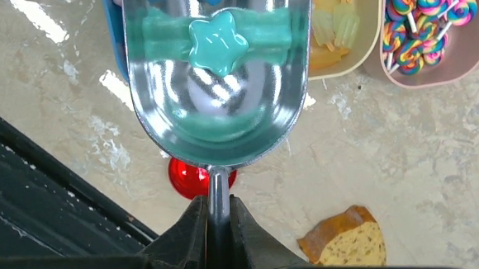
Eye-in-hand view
[request] If we cropped this photo down to only its right half, would the part of the blue tray at column 115, row 17 still be in it?
[reply] no
[request] Which direction, right or left, would a camera pan that heads away from the blue tray at column 115, row 17?
[reply] right
